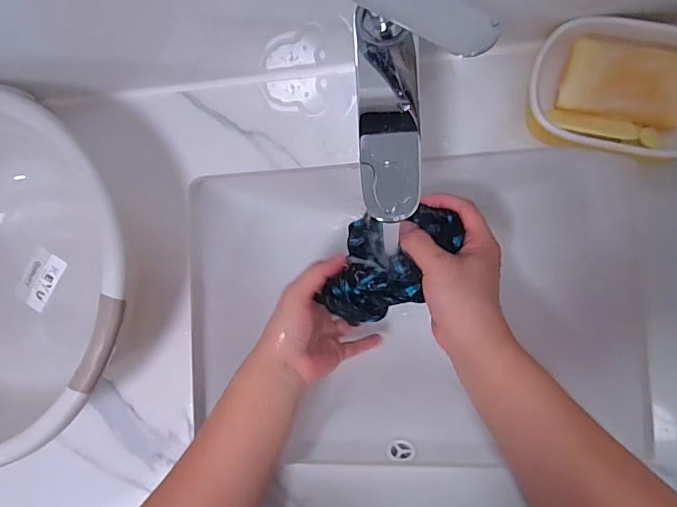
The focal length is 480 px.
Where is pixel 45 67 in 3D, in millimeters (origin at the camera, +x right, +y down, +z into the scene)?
(-269, -170, 424)

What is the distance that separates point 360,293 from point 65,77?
0.35 m

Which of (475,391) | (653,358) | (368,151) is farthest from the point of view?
(653,358)

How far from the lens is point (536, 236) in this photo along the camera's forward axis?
535 millimetres

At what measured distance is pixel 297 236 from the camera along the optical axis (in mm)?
576

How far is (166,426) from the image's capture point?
45.5 centimetres

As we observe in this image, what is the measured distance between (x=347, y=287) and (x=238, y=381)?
13.7cm

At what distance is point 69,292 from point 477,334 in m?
0.41

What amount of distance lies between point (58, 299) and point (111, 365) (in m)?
0.09

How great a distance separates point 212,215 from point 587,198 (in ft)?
1.24

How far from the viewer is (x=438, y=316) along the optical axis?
405 millimetres

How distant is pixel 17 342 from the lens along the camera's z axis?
18.64 inches

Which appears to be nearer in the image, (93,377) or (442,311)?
(93,377)

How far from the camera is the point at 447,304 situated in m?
0.40

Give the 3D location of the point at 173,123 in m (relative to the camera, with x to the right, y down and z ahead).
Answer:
(-0.168, -0.132, 0.476)

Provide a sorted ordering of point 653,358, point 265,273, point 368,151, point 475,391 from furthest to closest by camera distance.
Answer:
point 265,273, point 653,358, point 475,391, point 368,151

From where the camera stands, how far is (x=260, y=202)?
54.8cm

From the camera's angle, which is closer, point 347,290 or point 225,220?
point 347,290

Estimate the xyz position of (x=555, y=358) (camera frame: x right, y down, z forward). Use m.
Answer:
(0.227, 0.112, 0.516)

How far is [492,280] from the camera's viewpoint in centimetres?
40.6

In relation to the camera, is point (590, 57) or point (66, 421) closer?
point (66, 421)

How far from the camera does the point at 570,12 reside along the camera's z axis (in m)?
0.41

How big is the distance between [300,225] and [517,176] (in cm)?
24.9
